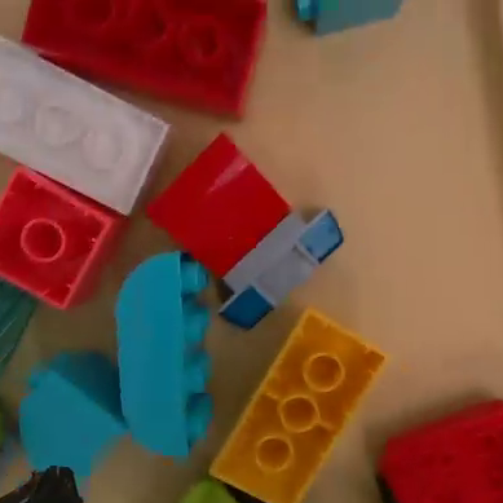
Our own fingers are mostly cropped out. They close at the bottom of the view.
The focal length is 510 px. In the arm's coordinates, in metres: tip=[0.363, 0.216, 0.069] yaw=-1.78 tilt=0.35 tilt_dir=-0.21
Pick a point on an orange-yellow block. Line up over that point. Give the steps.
Orange-yellow block: at (318, 378)
Going straight down, the gripper lands at: (310, 398)
Offset right in the picture: about 0.004 m
Offset up in the picture: about 0.007 m
Picture right, in the arm's axes = (cos(yaw), sin(yaw)) = (cos(-1.78), sin(-1.78)) = (-0.208, -0.978)
Picture up, in the arm's axes = (-sin(yaw), cos(yaw)) = (0.978, -0.208)
Move = offset right * picture right + offset up * picture up = 0.004 * (-0.208, -0.978) + 0.007 * (0.978, -0.208) = (0.006, -0.005) m
Goal = tip + move = (0.363, 0.216) + (0.006, -0.005) = (0.369, 0.211) m
Length of the move = sqrt(0.006^2 + (-0.005)^2) = 0.008 m
Already lined up (within 0.02 m)? 0.008 < 0.02, so yes
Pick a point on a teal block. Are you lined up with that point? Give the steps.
Teal block: at (160, 316)
Going straight down, the gripper lands at: (310, 398)
Offset right in the picture: about -0.043 m
Offset up in the picture: about 0.029 m
Picture right, in the arm's axes = (cos(yaw), sin(yaw)) = (cos(-1.78), sin(-1.78)) = (-0.208, -0.978)
Picture up, in the arm's axes = (-sin(yaw), cos(yaw)) = (0.978, -0.208)
Move = offset right * picture right + offset up * picture up = -0.043 * (-0.208, -0.978) + 0.029 * (0.978, -0.208) = (0.037, 0.036) m
Goal = tip + move = (0.363, 0.216) + (0.037, 0.036) = (0.400, 0.252) m
Length of the move = sqrt(0.037^2 + 0.036^2) = 0.052 m
Lined up (within 0.02 m)? 0.052 >= 0.02, so no
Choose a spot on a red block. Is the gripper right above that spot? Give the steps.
Red block: at (48, 239)
Going straight down, the gripper lands at: (310, 398)
Offset right in the picture: about -0.078 m
Offset up in the picture: about 0.052 m
Picture right, in the arm's axes = (cos(yaw), sin(yaw)) = (cos(-1.78), sin(-1.78)) = (-0.208, -0.978)
Picture up, in the arm's axes = (-sin(yaw), cos(yaw)) = (0.978, -0.208)
Move = offset right * picture right + offset up * picture up = -0.078 * (-0.208, -0.978) + 0.052 * (0.978, -0.208) = (0.067, 0.065) m
Goal = tip + move = (0.363, 0.216) + (0.067, 0.065) = (0.430, 0.281) m
Length of the move = sqrt(0.067^2 + 0.065^2) = 0.093 m
Lined up (within 0.02 m)? 0.093 >= 0.02, so no
